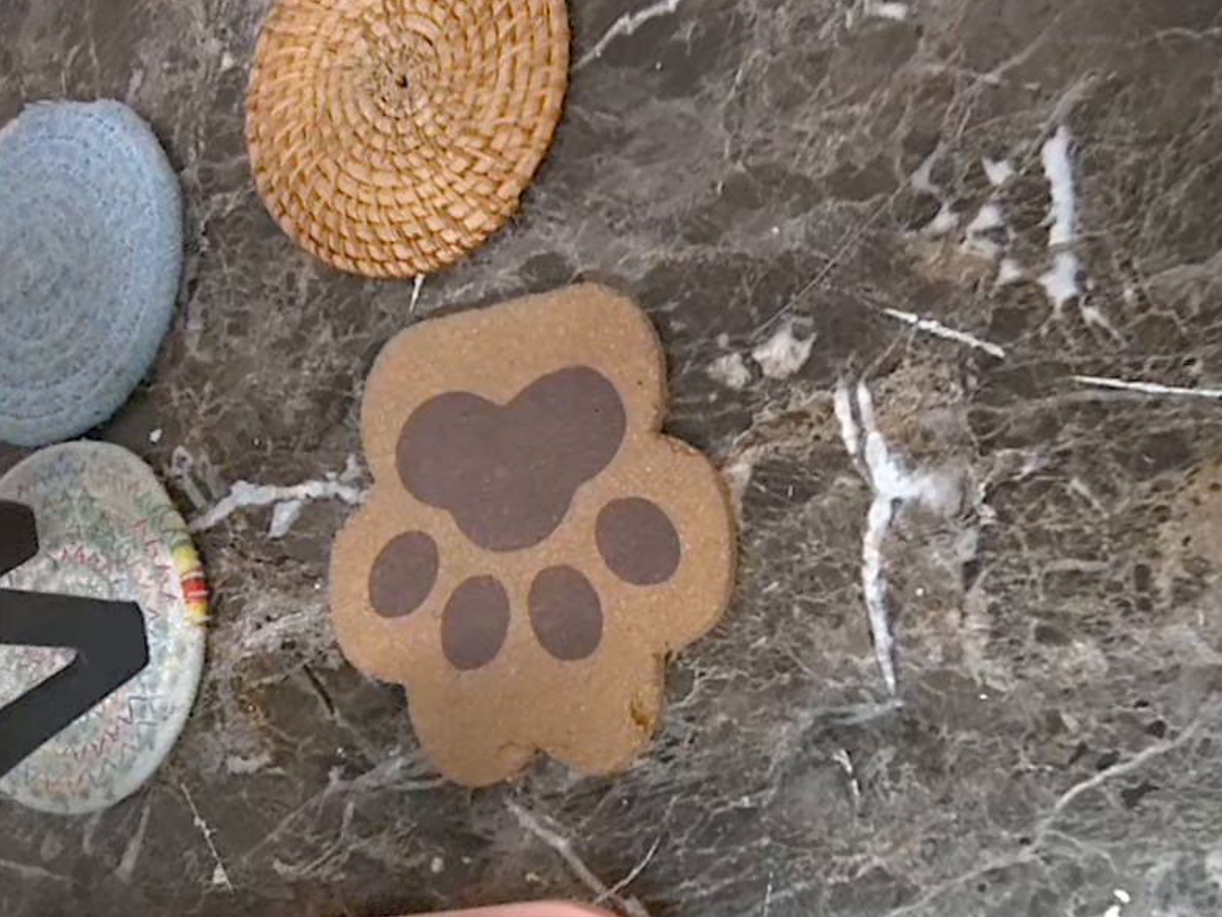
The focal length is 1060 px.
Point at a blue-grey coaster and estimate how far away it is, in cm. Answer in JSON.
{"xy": [50, 284], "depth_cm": 34.0}
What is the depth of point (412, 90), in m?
0.30
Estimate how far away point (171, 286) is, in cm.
32.7
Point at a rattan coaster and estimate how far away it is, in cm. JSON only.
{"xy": [404, 94], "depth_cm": 30.1}
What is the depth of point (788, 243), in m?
0.27
